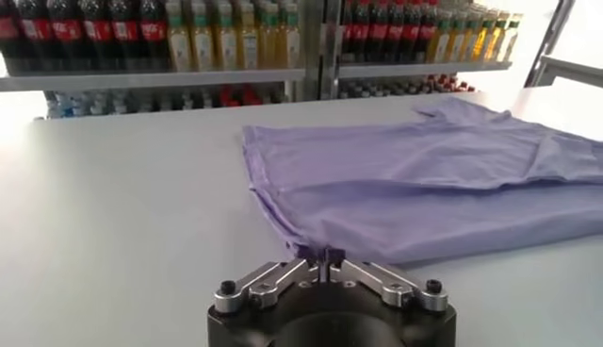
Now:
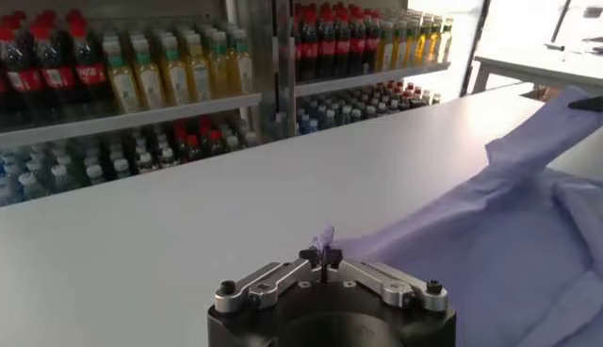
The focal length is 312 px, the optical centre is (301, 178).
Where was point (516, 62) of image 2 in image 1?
[590, 65]
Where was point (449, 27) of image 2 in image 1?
[516, 24]
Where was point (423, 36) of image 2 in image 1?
[484, 30]
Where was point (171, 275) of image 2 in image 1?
[179, 184]
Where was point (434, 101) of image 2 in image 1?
hidden
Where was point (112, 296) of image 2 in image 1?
[127, 190]
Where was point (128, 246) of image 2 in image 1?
[150, 158]
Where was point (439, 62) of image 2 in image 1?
[499, 61]
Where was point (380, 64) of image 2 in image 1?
[432, 55]
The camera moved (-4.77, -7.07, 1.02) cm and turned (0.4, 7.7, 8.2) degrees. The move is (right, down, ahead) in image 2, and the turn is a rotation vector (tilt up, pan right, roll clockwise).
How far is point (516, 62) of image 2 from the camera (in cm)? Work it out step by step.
Match in image 1: (590, 65)
Lens distortion: small
Without the rotation = (590, 65) rotated by (-0.4, -7.7, -8.2) degrees = (504, 45)
Shift in y = 45 - 62 = -17 px
Pixels from centre = 45 - 178 = -133 px
Depth = (focal length * move down - pixels from centre * move ahead) / shift = (312 * (-7.07) - (-133) * 1.02) / (-17) = (-2205.84 - (-135.66)) / (-17) = -2070.18 / (-17) = 121.8 cm
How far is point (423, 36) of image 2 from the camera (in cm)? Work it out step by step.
Match in image 1: (484, 30)
Lens distortion: small
Without the rotation = (484, 30) rotated by (-0.4, -7.7, -8.2) degrees = (410, 21)
Shift in y = 21 - 36 = -15 px
Pixels from centre = 21 - 178 = -157 px
Depth = (focal length * move down - pixels from centre * move ahead) / shift = (312 * (-7.07) - (-157) * 1.02) / (-15) = (-2205.84 - (-160.14)) / (-15) = -2045.7 / (-15) = 136.4 cm
